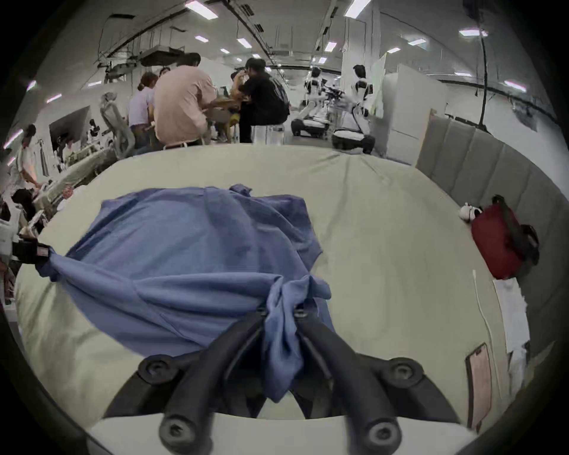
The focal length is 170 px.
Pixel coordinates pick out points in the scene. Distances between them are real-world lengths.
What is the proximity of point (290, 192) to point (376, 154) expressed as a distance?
3.13 metres

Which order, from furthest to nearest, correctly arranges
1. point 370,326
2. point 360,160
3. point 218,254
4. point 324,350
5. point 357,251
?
1. point 360,160
2. point 357,251
3. point 218,254
4. point 370,326
5. point 324,350

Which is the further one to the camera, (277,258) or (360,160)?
(360,160)

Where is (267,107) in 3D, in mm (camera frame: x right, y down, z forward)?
(-169, -1212, 1409)

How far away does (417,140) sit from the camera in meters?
2.04

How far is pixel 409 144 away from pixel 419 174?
2.37 meters

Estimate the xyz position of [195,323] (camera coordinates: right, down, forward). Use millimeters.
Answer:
(-84, 91, 129)

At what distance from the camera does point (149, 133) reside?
1.08 meters

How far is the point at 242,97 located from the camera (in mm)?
1331

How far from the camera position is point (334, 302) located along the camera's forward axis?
198mm

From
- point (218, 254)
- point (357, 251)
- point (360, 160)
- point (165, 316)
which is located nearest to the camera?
point (165, 316)

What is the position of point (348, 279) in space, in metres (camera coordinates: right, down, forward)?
(0.092, 0.074, 0.226)

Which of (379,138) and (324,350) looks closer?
(324,350)

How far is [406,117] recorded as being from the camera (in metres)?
1.87

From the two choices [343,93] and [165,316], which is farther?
[343,93]

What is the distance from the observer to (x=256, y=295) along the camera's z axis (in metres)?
0.15

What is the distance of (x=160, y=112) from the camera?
2.715ft

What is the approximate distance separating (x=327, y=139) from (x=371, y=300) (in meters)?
3.57

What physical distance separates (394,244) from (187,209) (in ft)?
1.38

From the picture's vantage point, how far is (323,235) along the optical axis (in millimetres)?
294

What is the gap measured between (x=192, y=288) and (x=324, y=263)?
0.601ft

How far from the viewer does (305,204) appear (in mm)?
312

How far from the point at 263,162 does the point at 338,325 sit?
535mm
